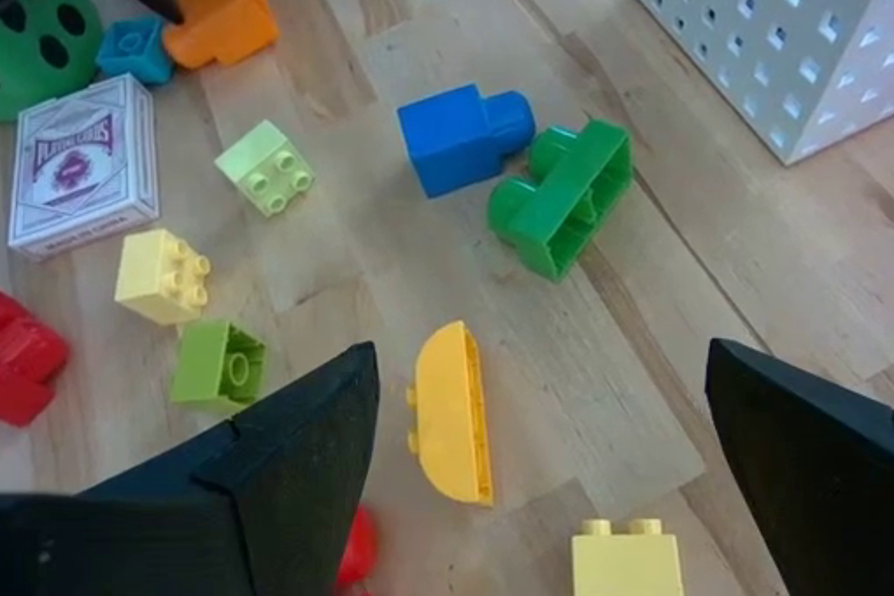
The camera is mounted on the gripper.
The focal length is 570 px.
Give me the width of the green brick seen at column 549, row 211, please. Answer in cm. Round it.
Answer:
The green brick seen at column 549, row 211: about 4 cm.
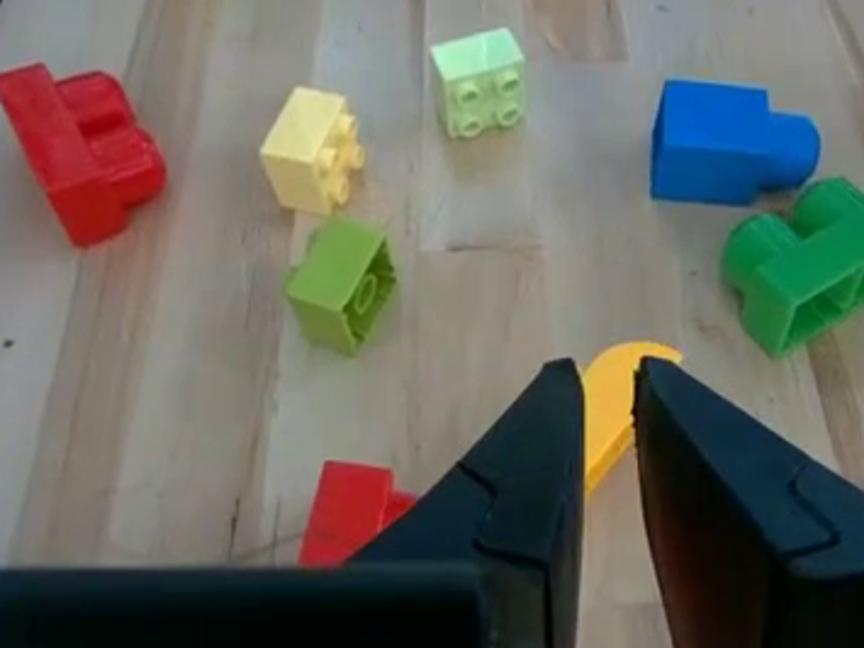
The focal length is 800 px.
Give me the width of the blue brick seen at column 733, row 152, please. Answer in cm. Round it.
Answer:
The blue brick seen at column 733, row 152: about 6 cm.
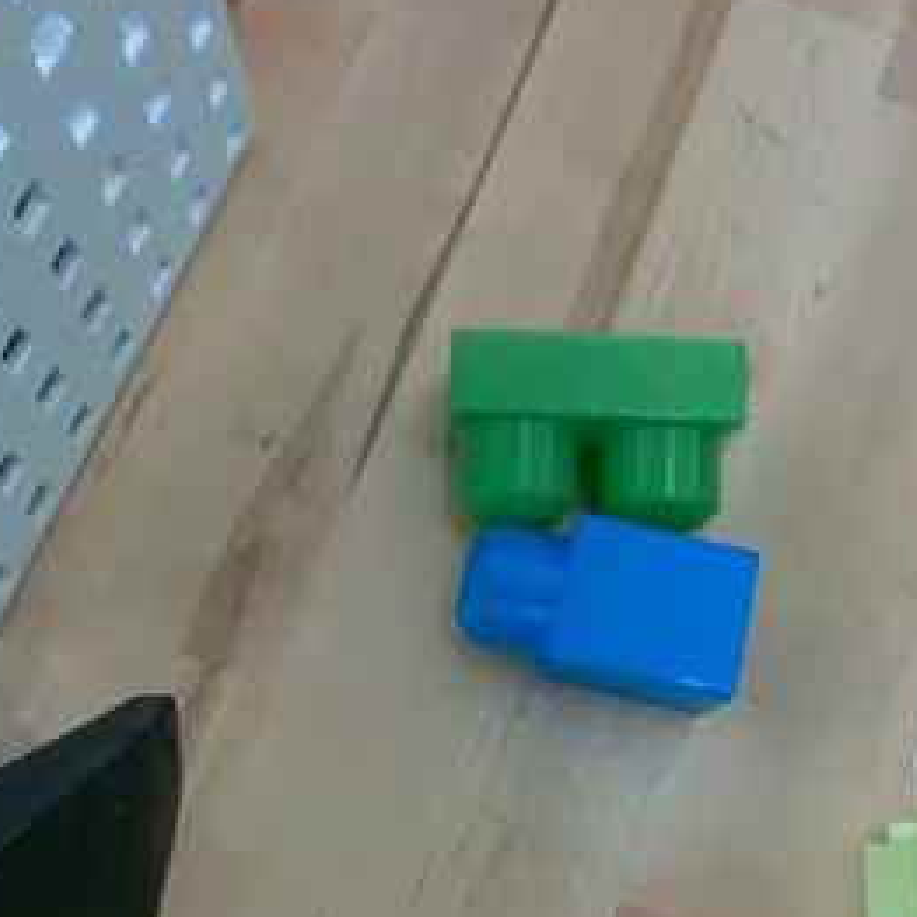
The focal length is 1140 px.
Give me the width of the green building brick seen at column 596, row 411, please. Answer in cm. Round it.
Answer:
The green building brick seen at column 596, row 411: about 4 cm.
